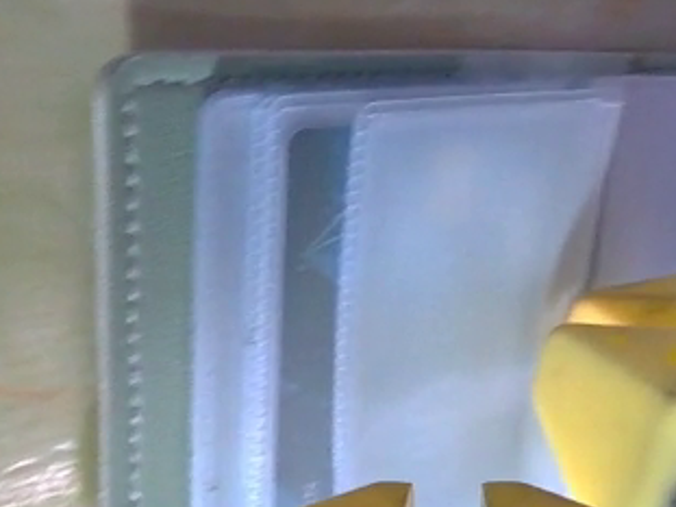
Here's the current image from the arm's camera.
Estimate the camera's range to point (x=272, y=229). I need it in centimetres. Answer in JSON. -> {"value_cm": 11.9}
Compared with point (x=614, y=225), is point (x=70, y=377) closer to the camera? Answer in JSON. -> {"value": true}
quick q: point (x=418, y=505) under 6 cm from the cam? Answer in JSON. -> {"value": false}
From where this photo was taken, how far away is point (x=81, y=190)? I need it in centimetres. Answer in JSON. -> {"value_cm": 11.1}
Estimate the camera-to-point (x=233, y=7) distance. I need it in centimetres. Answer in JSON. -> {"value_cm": 11.4}
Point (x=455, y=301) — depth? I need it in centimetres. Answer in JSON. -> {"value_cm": 14.0}
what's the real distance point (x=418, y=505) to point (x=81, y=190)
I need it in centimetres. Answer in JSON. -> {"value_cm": 7.9}
